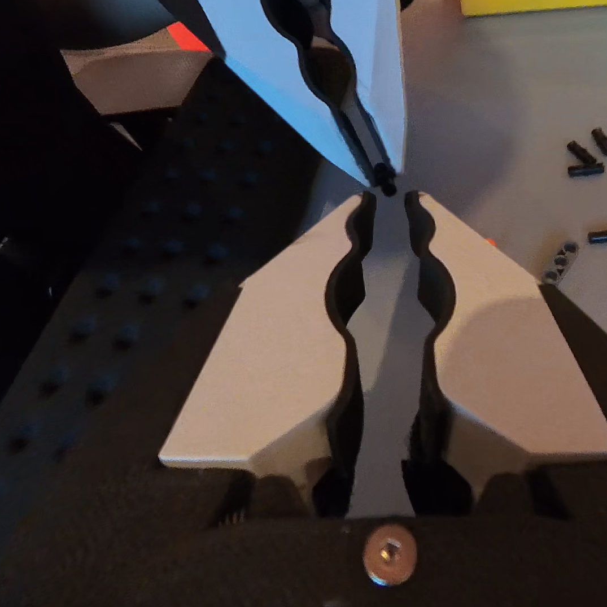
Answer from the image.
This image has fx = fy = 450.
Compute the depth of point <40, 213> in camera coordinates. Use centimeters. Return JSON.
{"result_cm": 24.9}
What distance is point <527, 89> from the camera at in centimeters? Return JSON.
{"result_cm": 22.3}
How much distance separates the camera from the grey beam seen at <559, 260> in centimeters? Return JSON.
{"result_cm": 17.6}
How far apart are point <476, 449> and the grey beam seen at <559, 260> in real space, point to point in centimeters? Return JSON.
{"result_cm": 14.2}
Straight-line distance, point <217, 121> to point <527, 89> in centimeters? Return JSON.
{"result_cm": 17.8}
